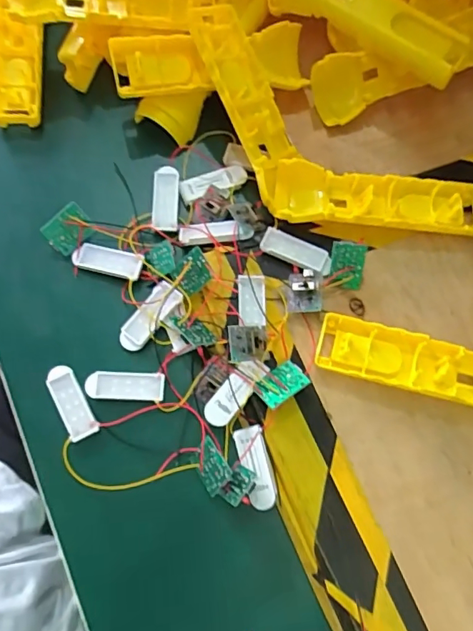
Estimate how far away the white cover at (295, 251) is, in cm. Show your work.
Opposite edges: (261, 237), (330, 267)
Physical span ≈ 5.8 cm
Span in the image = sqrt((330 - 261)^2 + (267 - 237)^2) = 75 px
Focal length ≈ 490 px
Depth = focal length * physical span / span in the image = 490 * 5.8 / 75 = 37.9 cm
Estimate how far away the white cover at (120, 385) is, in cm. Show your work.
Opposite edges: (84, 386), (164, 388)
Physical span ≈ 6.0 cm
Span in the image = sqrt((164 - 84)^2 + (388 - 386)^2) = 80 px
Depth = focal length * physical span / span in the image = 490 * 6.0 / 80 = 36.8 cm
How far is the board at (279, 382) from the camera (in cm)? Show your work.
Opposite edges: (260, 399), (302, 370)
Physical span ≈ 3.7 cm
Span in the image = sqrt((302 - 260)^2 + (399 - 370)^2) = 51 px
Depth = focal length * physical span / span in the image = 490 * 3.7 / 51 = 35.5 cm
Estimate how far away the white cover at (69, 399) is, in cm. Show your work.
Opposite edges: (52, 368), (87, 438)
Physical span ≈ 5.8 cm
Span in the image = sqrt((87 - 52)^2 + (438 - 368)^2) = 78 px
Depth = focal length * physical span / span in the image = 490 * 5.8 / 78 = 36.4 cm
